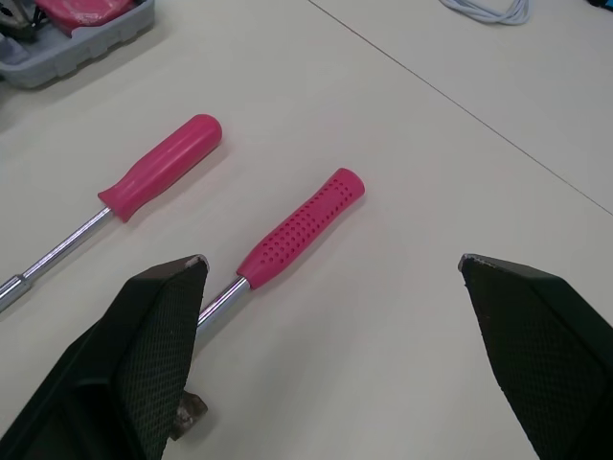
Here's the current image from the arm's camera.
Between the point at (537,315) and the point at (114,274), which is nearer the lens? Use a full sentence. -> From the camera's viewpoint, the closer of the point at (114,274) and the point at (537,315) is the point at (537,315).
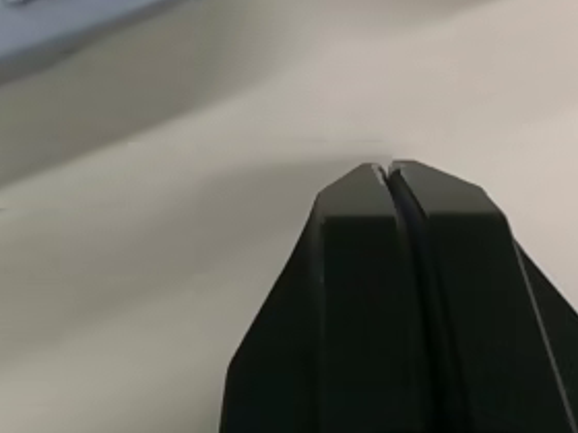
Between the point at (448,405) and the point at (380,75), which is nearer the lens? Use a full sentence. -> From the camera's viewpoint, the closer of the point at (380,75) and the point at (448,405) is the point at (448,405).
